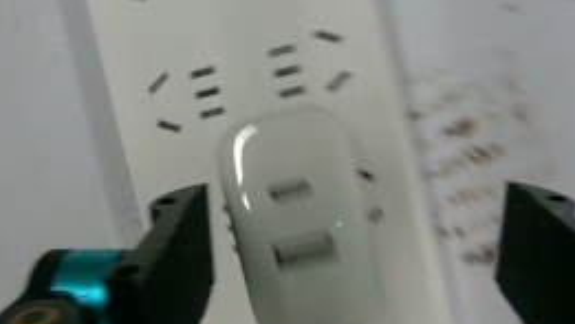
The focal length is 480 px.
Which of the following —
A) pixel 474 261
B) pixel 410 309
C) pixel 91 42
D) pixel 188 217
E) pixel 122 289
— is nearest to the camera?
pixel 122 289

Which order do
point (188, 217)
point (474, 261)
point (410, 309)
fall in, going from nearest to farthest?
point (188, 217), point (410, 309), point (474, 261)

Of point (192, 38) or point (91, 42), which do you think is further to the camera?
point (91, 42)

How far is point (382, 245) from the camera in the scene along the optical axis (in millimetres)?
141

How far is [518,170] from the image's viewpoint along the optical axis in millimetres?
163

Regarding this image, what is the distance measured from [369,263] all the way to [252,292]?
0.120 feet

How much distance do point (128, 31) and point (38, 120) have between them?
63mm

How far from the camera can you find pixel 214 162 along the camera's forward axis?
0.148 metres

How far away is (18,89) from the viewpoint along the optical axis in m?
0.189

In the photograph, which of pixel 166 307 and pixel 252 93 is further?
pixel 252 93

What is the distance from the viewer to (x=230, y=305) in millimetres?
147

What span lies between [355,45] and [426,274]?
0.233 feet

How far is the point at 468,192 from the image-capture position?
166 mm

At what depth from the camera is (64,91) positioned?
186 mm

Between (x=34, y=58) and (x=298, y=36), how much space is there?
0.356 feet

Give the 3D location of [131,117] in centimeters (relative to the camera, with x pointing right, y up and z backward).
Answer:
(-4.9, 1.4, -15.3)

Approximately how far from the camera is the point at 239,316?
146 millimetres

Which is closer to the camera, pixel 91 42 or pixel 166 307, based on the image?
pixel 166 307

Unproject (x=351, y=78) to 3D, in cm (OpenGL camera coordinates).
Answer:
(1.9, 2.5, -14.3)

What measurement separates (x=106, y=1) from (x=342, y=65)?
0.076 m

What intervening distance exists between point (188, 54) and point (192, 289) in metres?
0.085

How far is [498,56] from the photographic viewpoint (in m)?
0.165

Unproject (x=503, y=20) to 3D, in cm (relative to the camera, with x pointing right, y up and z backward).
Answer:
(7.5, 4.9, -16.5)
